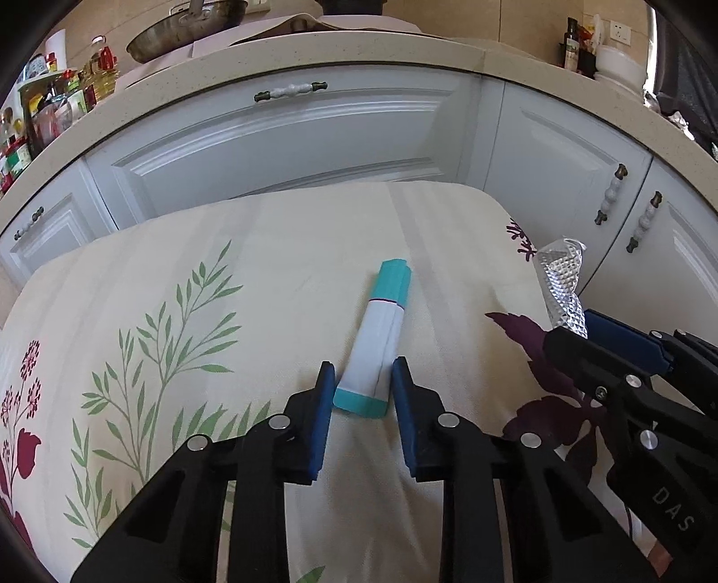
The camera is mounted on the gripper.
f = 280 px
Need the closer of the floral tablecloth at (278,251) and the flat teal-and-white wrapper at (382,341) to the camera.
the flat teal-and-white wrapper
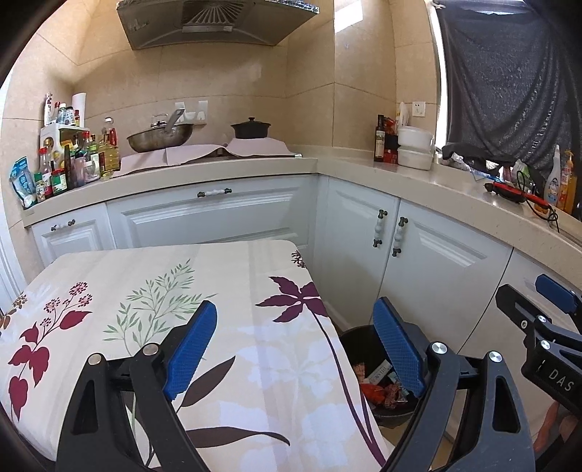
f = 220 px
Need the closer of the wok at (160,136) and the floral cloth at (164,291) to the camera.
the floral cloth
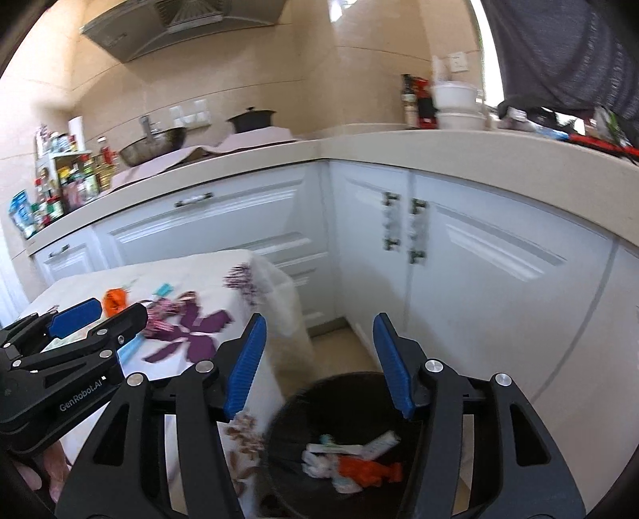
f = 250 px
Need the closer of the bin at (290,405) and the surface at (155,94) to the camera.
the bin at (290,405)
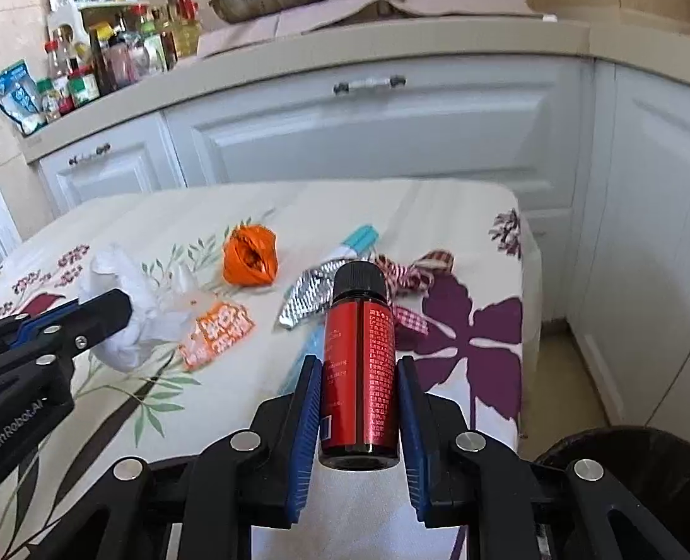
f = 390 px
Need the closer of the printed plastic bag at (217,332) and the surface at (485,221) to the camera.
the printed plastic bag at (217,332)
